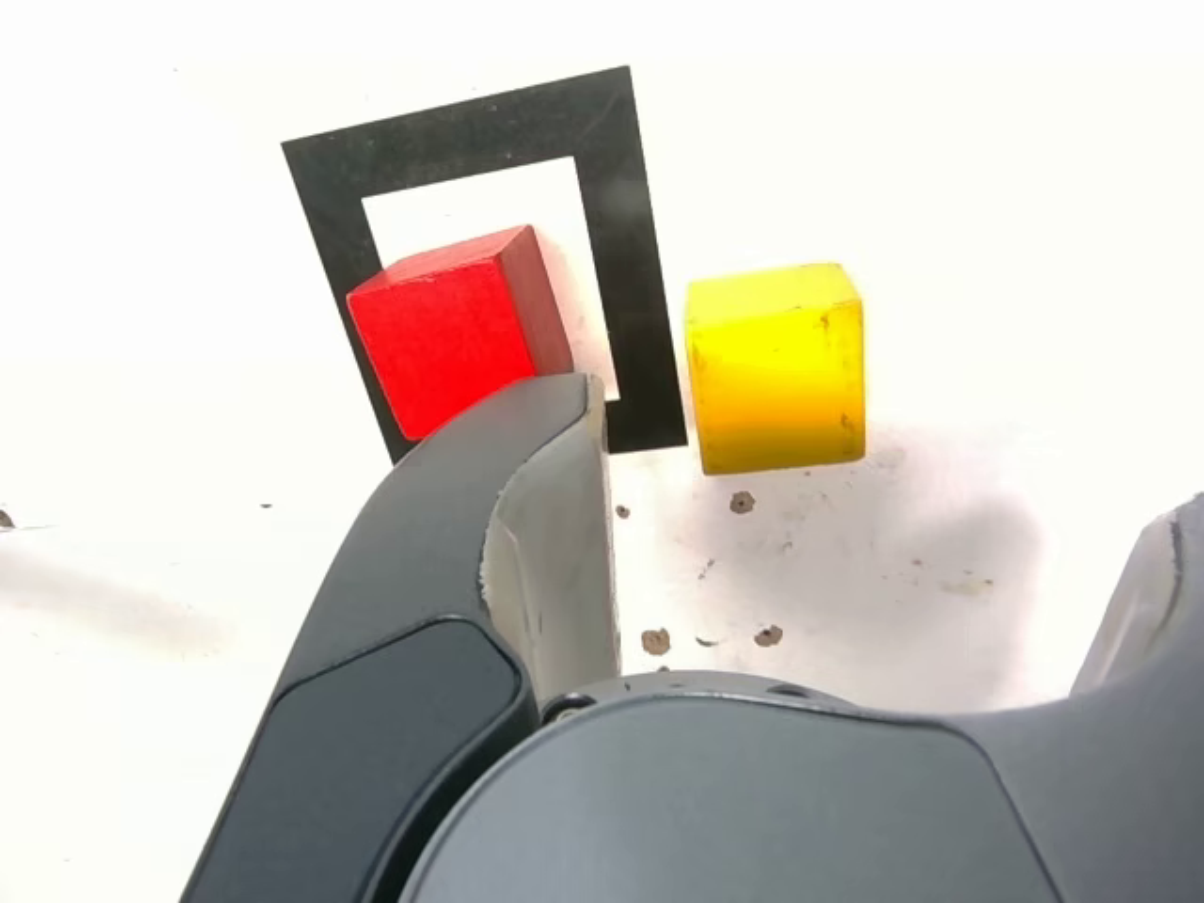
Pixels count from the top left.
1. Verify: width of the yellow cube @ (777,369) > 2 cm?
Yes
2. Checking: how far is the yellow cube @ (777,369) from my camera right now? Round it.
The depth is 17 cm.
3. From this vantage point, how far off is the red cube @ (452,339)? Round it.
The depth is 18 cm.
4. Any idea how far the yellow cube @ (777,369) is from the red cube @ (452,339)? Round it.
It's about 8 cm.
